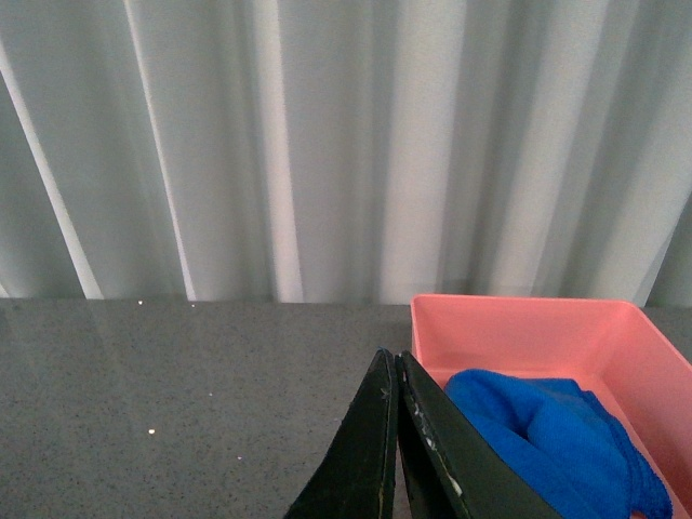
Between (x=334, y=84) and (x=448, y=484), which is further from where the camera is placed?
(x=334, y=84)

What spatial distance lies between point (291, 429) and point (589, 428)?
0.287m

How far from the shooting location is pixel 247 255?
2.231 ft

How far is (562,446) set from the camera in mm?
370

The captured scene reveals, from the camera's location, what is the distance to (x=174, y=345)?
0.583 m

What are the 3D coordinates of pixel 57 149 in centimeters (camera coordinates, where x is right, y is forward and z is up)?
(-37.2, 55.0, 14.9)

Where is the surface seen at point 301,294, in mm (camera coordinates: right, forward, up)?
(-69, 663, -46)

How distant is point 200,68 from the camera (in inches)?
20.37

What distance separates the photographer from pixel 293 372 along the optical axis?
536mm

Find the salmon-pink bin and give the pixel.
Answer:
[519,325]

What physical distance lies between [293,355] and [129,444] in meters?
0.210

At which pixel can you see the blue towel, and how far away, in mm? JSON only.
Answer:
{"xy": [551, 438], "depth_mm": 374}

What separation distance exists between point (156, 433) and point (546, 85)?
1.910 feet

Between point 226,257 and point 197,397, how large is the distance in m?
0.233

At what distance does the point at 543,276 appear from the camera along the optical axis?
63.6 cm

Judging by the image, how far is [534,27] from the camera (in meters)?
0.483

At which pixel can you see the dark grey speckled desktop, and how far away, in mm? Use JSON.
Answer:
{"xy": [185, 401], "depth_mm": 492}

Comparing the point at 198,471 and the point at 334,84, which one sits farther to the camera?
the point at 334,84

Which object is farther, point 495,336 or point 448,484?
point 495,336

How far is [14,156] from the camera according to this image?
0.594 meters
